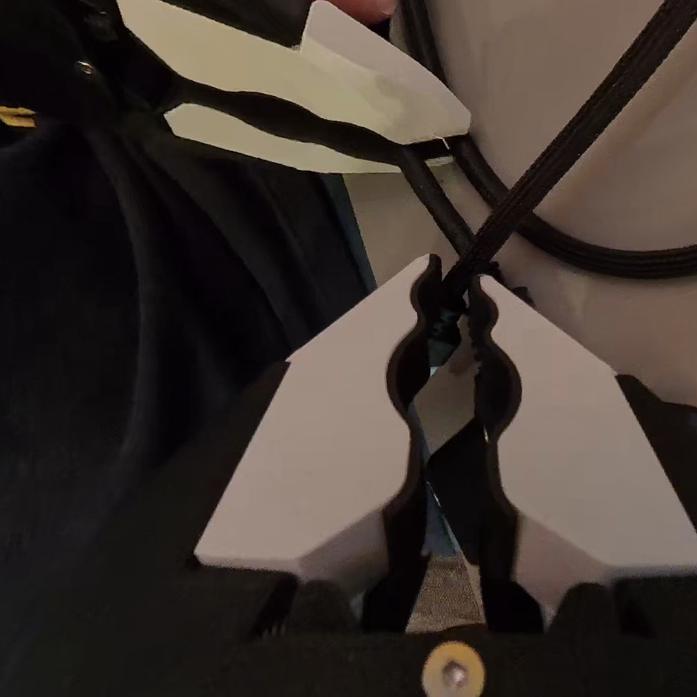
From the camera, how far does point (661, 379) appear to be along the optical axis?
0.127m

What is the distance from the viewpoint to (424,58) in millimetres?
161

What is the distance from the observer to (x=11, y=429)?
0.241 m

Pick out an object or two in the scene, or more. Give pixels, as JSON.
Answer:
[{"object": "cable", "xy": [437, 201]}]

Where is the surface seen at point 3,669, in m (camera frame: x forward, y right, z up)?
(0.234, -0.123, -0.119)

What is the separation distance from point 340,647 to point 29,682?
32mm

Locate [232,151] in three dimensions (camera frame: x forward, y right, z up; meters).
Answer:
(0.187, -0.037, 0.069)

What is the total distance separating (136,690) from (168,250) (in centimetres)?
23.0

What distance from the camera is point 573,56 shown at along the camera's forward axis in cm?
13.1

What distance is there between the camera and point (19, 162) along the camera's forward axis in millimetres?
279

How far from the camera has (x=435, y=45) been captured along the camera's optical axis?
0.163 metres

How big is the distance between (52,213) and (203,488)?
0.238 m

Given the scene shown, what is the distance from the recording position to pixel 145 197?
0.277 meters

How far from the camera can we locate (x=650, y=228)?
123mm
